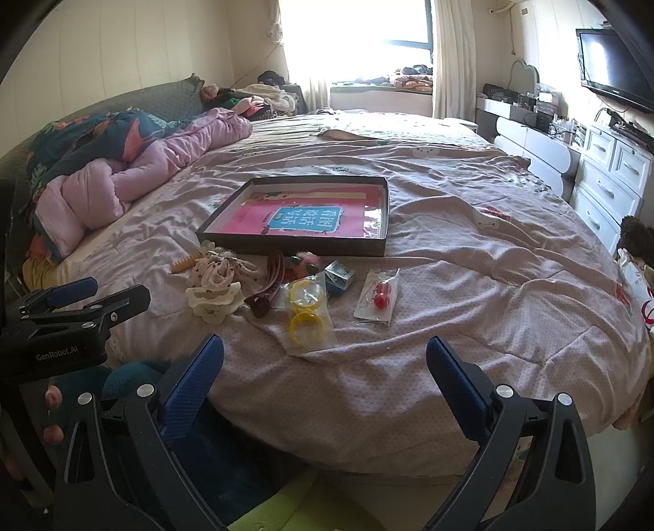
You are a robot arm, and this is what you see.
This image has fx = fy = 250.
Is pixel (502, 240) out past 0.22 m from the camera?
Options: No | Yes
Yes
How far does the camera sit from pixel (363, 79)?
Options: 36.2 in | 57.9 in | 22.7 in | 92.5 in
92.5 in
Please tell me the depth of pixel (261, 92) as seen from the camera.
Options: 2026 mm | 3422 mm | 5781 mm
2026 mm
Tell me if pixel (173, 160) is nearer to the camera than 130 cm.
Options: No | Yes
Yes
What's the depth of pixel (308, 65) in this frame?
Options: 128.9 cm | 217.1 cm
217.1 cm
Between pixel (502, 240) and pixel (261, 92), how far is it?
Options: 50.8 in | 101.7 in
101.7 in
